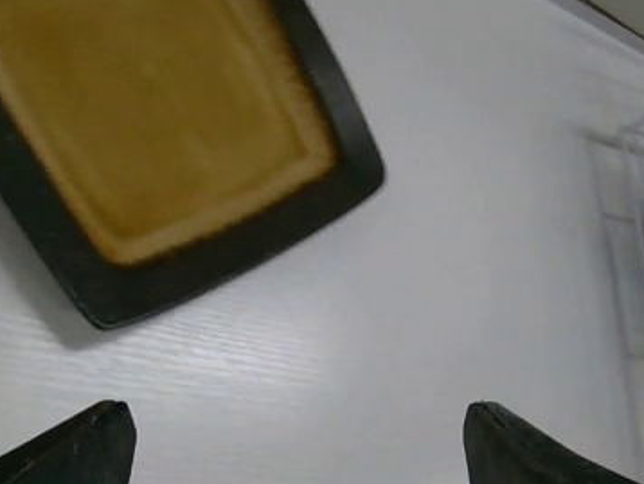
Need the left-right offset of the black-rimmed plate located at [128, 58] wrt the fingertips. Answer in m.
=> left: 0.09
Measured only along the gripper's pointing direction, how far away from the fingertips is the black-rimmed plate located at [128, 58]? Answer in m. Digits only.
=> 0.23
